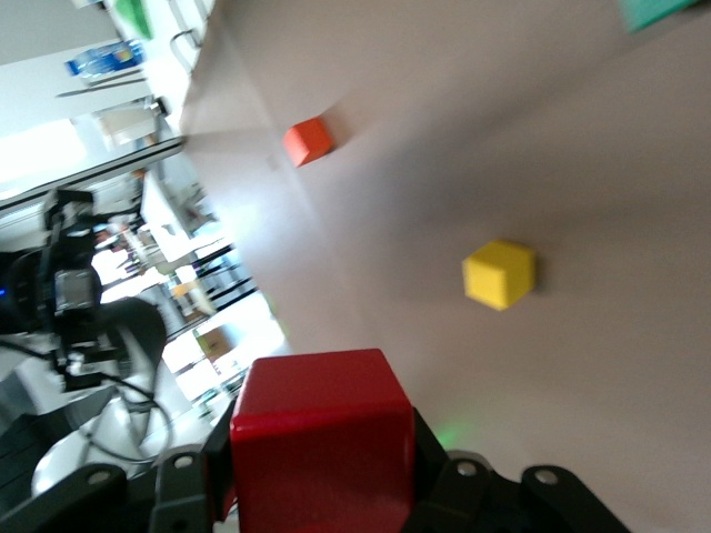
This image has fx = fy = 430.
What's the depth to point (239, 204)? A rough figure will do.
1216mm
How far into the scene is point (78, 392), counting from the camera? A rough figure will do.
399mm
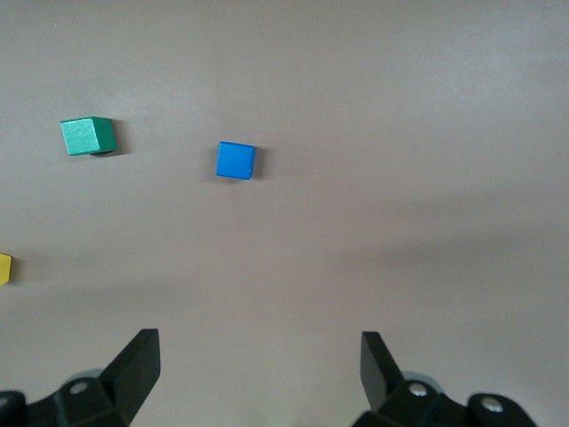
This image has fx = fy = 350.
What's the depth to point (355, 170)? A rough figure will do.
550mm
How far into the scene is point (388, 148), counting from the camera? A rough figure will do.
542mm
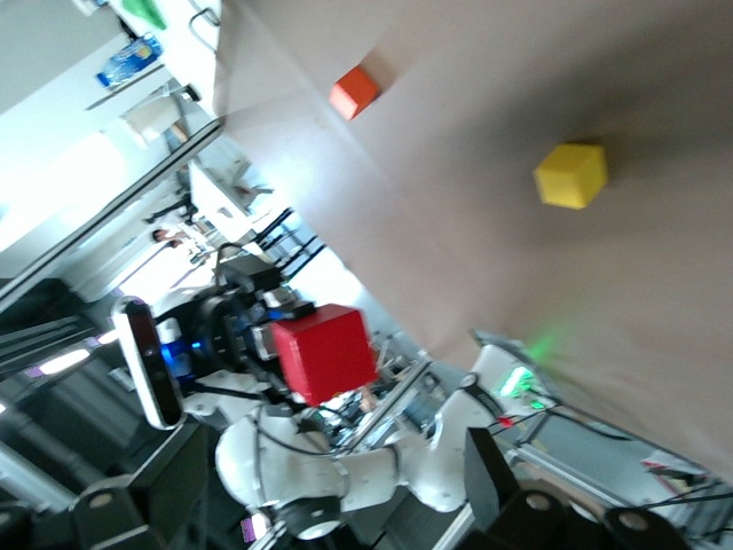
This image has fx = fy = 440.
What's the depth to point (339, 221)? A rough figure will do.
1310mm
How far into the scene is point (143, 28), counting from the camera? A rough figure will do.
1289mm
